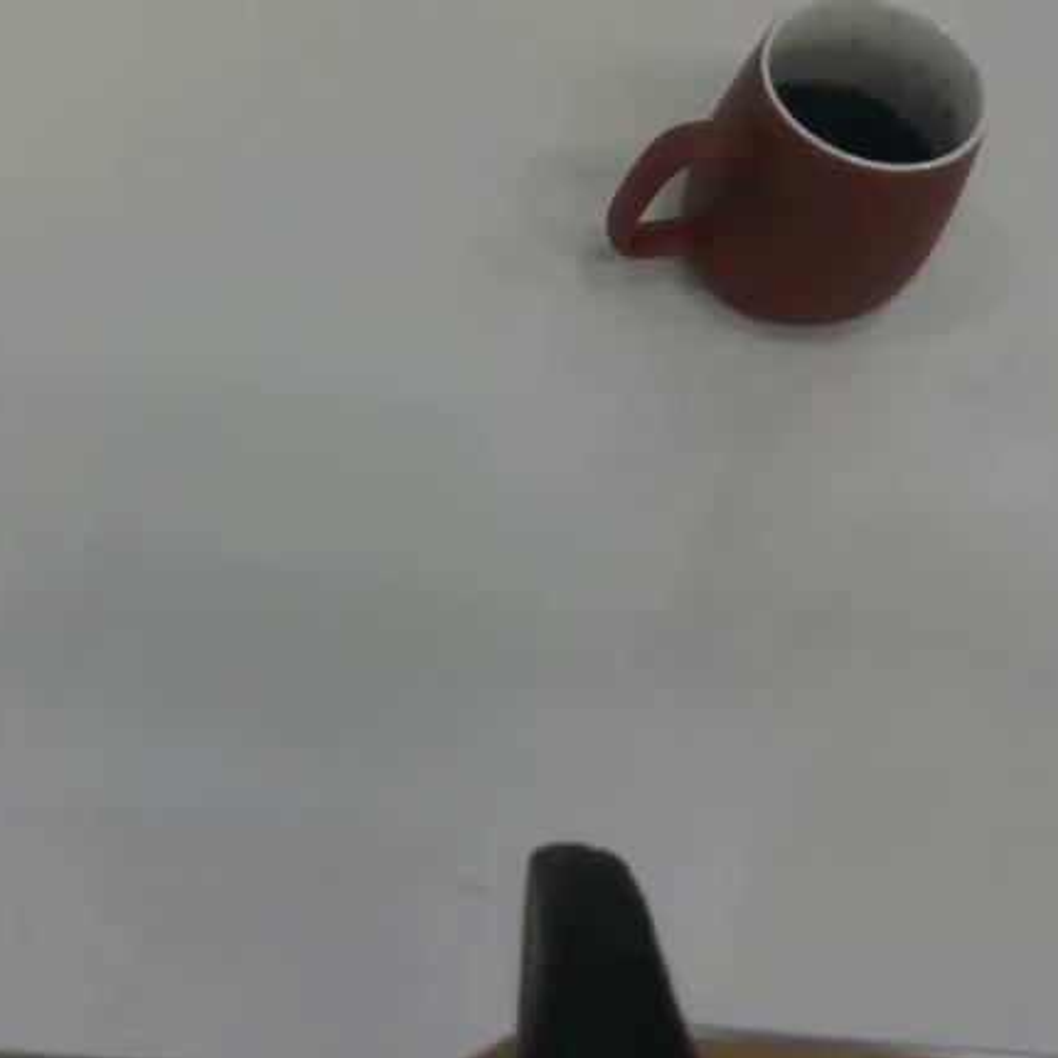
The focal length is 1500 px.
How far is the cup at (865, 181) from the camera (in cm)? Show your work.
Physical size ≈ 8.6 cm
Edge pixels: (717, 108), (946, 222)
Apparent size = sqrt((946 - 717)^2 + (222 - 108)^2) = 256 px
Distance = focal length * physical size / apparent size = 1500 * 8.6 / 256 = 50.4 cm
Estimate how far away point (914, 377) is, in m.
0.57
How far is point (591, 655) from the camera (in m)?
0.51
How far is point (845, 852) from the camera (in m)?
0.49
